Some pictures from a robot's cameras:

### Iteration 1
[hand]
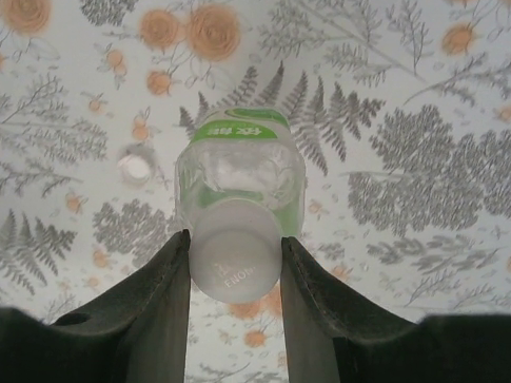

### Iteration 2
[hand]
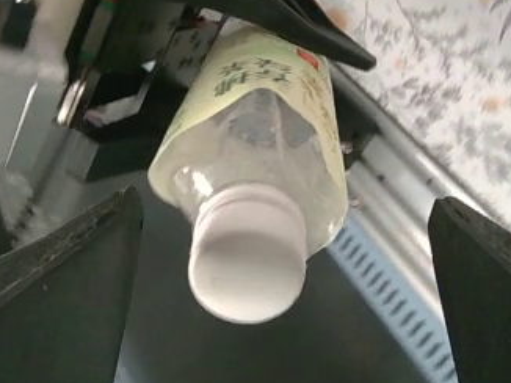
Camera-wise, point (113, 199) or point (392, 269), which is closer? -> Point (113, 199)
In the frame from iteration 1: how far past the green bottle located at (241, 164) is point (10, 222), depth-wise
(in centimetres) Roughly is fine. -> Around 21 cm
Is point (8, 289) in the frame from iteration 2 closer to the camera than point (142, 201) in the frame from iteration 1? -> Yes
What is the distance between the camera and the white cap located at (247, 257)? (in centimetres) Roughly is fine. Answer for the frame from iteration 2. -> Around 16 cm
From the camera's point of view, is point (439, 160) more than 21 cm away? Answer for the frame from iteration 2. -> Yes
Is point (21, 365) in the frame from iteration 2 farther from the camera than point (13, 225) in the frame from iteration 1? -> No
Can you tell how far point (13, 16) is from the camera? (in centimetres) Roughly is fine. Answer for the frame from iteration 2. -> Around 18 cm
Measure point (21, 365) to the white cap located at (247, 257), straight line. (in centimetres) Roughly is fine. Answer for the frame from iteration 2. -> Around 8 cm
